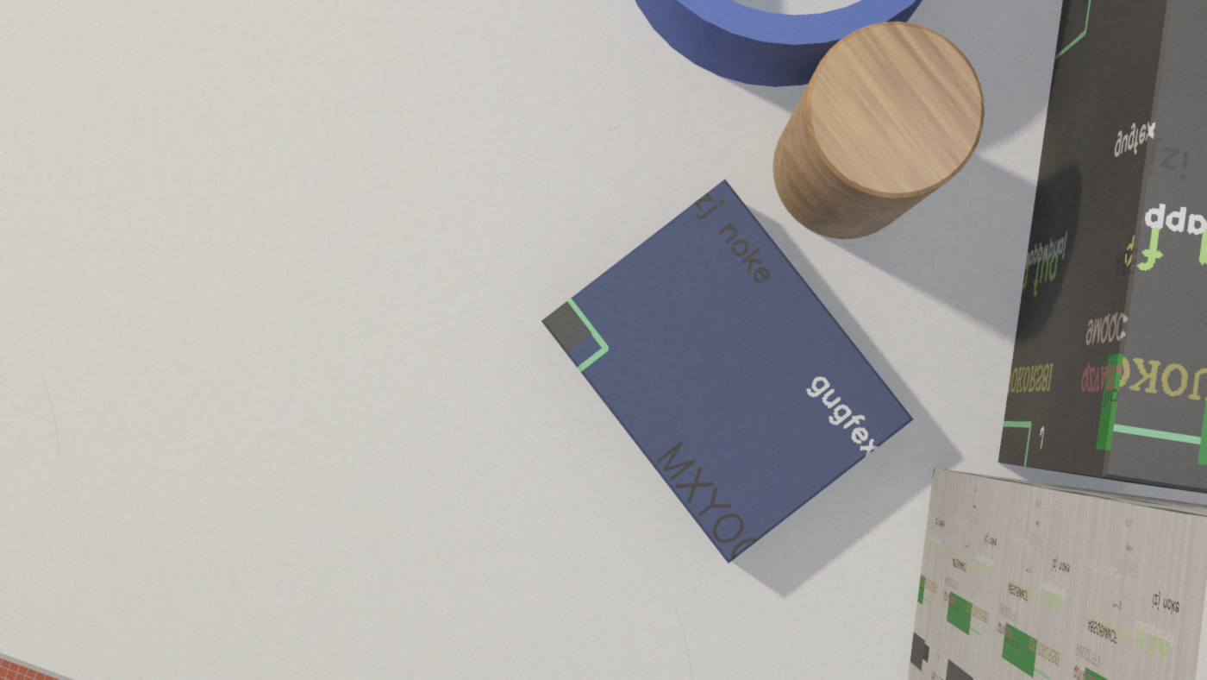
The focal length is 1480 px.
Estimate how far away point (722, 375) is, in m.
0.392
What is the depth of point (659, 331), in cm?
39.3
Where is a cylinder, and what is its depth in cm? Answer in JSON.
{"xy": [878, 129], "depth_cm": 33.4}
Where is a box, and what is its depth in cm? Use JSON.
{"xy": [727, 370], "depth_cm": 39.2}
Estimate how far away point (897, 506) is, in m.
0.411
